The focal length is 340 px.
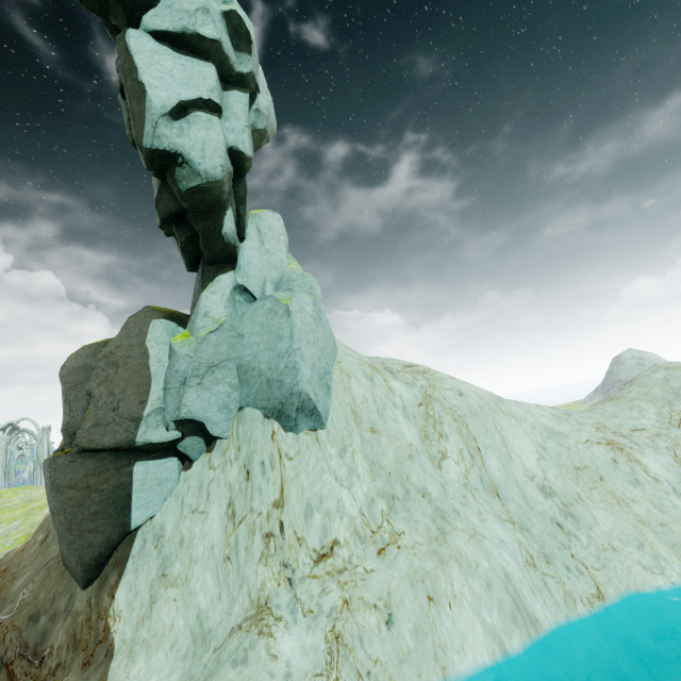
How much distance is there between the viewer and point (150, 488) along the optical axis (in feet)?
47.8

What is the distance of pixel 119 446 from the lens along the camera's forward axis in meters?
14.0

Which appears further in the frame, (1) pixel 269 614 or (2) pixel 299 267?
(2) pixel 299 267

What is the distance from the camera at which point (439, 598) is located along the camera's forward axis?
36.0 feet

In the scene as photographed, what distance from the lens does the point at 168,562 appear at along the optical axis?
1322cm

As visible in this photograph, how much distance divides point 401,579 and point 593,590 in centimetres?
708

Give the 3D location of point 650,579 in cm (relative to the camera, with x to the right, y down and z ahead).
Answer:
(1134, 874, 1245)

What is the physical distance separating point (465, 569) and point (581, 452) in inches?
358

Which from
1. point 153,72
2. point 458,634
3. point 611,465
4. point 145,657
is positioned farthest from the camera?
point 611,465

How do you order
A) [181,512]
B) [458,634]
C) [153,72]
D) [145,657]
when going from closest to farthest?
[458,634] → [145,657] → [153,72] → [181,512]

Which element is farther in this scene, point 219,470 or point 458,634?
point 219,470

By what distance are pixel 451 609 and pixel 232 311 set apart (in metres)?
13.8

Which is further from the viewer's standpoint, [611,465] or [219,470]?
[611,465]

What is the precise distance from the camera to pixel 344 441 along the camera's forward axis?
48.8 feet

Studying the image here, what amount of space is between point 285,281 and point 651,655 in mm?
19710

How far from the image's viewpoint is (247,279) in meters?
16.1

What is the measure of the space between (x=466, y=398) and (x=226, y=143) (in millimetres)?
15836

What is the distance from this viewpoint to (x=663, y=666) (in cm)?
1073

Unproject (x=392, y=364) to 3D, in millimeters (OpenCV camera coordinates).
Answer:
(2908, 1349, 19188)

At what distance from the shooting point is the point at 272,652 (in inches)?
396

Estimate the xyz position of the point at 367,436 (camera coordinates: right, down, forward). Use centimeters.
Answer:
(120, 426, 1505)

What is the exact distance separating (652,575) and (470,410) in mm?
8401

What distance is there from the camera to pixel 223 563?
12.7m
